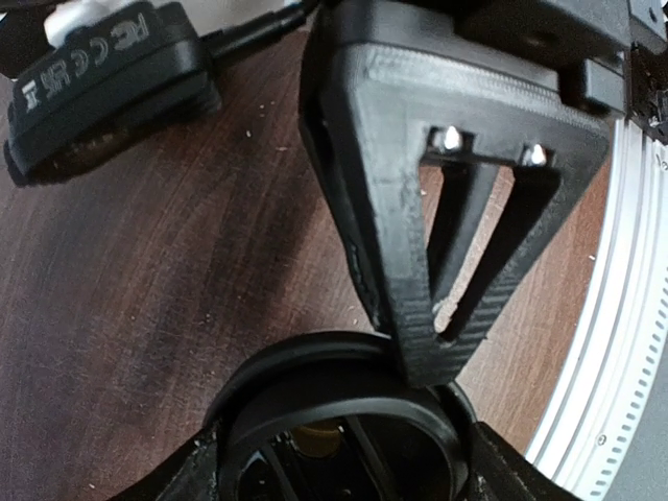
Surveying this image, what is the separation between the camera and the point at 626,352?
0.228 metres

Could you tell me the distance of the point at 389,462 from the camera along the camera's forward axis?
9.8cm

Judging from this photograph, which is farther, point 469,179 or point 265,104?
point 265,104

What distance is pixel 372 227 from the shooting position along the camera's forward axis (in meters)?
0.064

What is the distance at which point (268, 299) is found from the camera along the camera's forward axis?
0.675 ft

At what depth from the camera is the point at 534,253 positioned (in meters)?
0.079

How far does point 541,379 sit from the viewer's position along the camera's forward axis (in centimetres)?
22.0

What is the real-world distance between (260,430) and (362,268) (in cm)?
5.4

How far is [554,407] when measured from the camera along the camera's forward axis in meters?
0.219

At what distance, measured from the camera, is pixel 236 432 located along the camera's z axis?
3.17 inches

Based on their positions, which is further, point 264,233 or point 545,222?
point 264,233

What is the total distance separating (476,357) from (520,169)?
171 millimetres

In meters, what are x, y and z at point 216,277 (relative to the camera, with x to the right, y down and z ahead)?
(-0.077, 0.010, 0.203)

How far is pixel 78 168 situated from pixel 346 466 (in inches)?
4.55

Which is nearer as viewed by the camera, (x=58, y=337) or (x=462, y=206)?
(x=462, y=206)

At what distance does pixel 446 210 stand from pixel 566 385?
0.681 feet

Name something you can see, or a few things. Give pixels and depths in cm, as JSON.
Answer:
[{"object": "dark woodgrain table", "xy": [158, 261], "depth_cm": 20.0}]

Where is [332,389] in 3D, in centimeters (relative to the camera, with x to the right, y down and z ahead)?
(-0.3, 3.1, 8.0)
